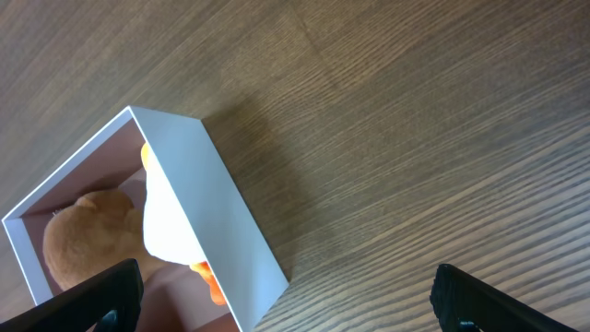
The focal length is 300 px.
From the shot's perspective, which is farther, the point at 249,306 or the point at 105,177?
the point at 105,177

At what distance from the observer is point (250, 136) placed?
0.297m

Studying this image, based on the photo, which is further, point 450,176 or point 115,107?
point 115,107

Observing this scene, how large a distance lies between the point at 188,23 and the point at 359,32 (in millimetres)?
183

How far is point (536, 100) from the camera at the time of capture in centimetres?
22.1

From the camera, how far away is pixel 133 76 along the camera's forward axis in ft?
1.126

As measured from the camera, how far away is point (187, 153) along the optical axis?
25.9 centimetres

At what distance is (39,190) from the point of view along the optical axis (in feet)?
0.874

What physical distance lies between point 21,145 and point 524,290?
593mm

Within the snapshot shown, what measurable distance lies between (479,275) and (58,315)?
0.881ft

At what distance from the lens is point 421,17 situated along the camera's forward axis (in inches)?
9.65

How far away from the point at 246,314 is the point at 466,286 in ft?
0.553

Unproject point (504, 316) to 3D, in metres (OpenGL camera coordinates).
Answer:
(0.046, -0.033, -0.065)

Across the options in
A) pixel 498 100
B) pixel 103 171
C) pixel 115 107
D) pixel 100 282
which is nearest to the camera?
pixel 100 282

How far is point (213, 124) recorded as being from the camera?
0.310m

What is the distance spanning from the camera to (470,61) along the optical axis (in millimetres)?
234

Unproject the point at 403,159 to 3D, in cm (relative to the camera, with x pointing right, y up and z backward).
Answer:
(9.3, 0.5, -25.2)
